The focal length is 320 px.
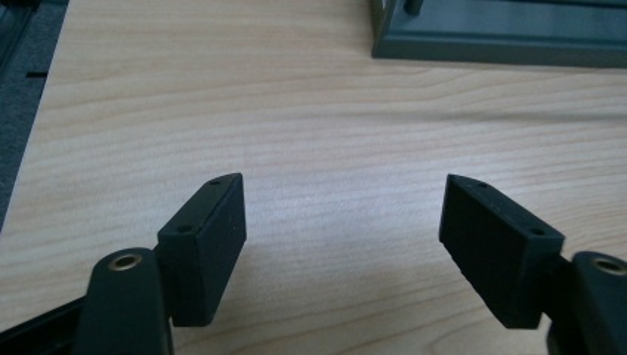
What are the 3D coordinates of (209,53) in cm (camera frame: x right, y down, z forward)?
(-5.3, -6.3, 16.2)

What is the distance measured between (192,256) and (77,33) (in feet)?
0.516

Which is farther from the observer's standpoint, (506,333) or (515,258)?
(506,333)

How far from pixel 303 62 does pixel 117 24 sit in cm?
9.8

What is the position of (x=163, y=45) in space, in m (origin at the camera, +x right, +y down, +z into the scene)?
(-0.076, -0.067, 0.161)

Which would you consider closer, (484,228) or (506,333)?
(484,228)

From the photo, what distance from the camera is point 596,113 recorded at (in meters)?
0.178

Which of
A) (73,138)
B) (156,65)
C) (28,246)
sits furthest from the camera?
(156,65)

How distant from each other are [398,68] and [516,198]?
3.50 inches

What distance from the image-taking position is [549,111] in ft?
0.573

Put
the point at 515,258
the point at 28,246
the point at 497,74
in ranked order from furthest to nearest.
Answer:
the point at 497,74, the point at 28,246, the point at 515,258

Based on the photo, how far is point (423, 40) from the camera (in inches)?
6.67

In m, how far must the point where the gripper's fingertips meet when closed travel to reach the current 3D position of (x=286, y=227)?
0.027

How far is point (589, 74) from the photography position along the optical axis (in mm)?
193

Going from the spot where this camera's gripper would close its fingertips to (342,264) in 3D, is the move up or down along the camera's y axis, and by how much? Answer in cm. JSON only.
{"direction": "down", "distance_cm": 2.6}

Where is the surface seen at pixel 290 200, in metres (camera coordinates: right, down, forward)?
(-0.010, 0.009, 0.132)

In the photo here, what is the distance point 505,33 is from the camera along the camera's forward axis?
181 millimetres

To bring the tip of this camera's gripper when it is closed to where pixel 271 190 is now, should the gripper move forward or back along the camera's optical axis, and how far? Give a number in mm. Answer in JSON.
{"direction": "forward", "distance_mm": 20}

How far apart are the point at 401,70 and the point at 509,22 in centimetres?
7.4

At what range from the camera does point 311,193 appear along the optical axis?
13.5 centimetres

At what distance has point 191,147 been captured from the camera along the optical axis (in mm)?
137

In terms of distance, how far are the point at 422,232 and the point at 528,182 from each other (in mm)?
64

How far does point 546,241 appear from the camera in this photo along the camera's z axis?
0.066 meters

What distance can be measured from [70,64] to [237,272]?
0.127m

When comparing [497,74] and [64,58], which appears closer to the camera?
[64,58]

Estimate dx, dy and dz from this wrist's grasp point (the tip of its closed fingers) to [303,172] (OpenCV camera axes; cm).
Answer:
(-1.4, -1.0, 2.5)

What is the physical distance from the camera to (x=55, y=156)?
0.128 metres
